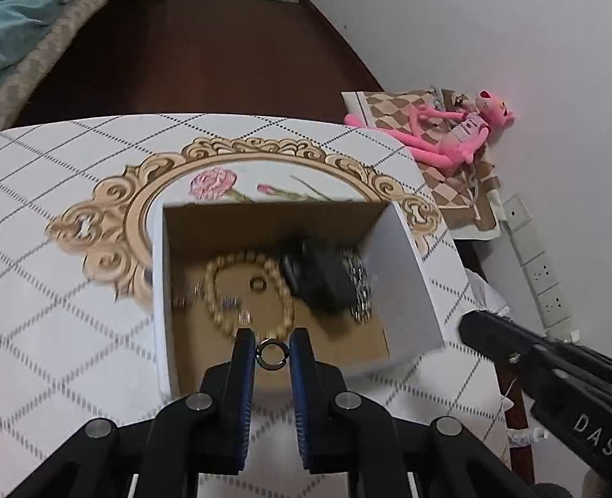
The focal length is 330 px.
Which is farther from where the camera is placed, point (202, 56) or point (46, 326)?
point (202, 56)

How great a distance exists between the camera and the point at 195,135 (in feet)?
1.084

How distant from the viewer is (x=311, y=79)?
1.314 metres

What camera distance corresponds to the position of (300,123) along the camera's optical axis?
387 millimetres

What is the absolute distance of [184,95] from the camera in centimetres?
103.8

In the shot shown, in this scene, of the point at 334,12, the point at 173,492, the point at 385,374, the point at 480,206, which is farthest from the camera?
the point at 334,12

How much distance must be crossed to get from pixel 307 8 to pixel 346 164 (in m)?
2.123

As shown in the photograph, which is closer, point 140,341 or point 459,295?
point 140,341

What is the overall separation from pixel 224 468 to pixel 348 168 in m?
0.346

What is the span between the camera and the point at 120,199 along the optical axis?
0.265 meters

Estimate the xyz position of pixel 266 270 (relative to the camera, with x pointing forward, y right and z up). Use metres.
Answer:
(0.266, -0.032, -0.018)

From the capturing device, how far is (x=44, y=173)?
25.1 cm

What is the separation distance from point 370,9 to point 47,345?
1.670m

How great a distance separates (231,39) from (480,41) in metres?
1.153

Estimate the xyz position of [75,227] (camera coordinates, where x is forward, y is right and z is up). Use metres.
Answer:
(0.237, -0.201, 0.020)

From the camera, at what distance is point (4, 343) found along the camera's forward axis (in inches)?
6.60

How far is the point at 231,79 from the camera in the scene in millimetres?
1158

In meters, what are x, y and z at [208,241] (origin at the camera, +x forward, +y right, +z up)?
(0.241, -0.074, 0.006)

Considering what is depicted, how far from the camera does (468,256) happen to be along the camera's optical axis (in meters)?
0.929

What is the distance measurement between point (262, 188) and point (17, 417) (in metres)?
0.301

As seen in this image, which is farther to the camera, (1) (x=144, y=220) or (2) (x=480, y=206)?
(2) (x=480, y=206)

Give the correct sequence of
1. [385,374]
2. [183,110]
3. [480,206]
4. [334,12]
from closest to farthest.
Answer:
[385,374], [480,206], [183,110], [334,12]

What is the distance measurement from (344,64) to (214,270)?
160.4cm
